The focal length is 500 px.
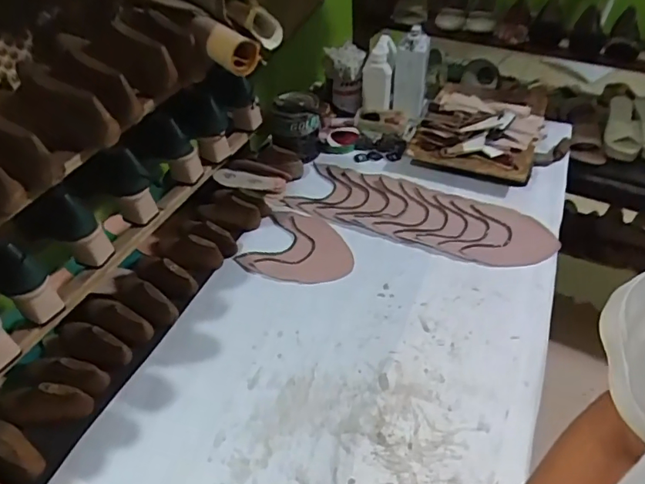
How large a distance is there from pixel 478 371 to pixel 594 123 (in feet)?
3.290

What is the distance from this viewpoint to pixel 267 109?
3.636 ft

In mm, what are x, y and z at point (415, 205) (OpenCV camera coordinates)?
(191, -75, 1030)

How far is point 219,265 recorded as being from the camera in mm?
948

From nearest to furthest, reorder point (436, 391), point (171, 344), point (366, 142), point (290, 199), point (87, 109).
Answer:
point (87, 109) < point (436, 391) < point (171, 344) < point (290, 199) < point (366, 142)

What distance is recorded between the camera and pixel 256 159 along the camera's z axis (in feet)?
3.606

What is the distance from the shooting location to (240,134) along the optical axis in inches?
42.54

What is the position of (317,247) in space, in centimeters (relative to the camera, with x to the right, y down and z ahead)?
(-0.9, 1.1, 96.7)

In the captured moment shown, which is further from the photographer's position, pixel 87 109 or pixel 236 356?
pixel 236 356

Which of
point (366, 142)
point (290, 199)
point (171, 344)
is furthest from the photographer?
point (366, 142)

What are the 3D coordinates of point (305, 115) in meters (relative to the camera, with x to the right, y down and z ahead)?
(-0.036, -0.271, 1.078)

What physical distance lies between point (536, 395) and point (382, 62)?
803 mm

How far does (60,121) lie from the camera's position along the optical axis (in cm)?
70.8

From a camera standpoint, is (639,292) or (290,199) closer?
(639,292)

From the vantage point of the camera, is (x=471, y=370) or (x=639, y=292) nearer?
(x=639, y=292)

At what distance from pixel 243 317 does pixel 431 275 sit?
0.338 m

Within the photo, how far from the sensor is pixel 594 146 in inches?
52.83

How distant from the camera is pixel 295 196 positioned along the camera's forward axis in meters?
1.062

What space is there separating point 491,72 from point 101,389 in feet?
5.053

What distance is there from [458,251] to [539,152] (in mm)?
377

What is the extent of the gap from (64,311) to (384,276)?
0.518 m

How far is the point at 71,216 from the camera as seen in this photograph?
2.448 ft

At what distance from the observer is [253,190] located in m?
1.070
